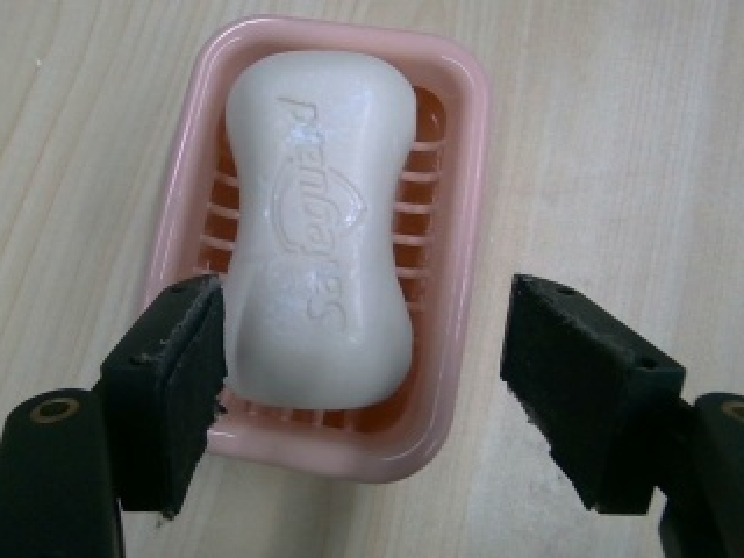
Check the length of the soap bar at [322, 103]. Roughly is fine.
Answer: I'd put the soap bar at [322, 103] at 9 cm.
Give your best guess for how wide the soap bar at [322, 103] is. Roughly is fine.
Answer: 4 cm
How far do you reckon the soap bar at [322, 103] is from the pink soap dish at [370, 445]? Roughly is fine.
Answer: Looks like 9 cm.
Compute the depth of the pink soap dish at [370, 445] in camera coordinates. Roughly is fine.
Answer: It's 13 cm away.
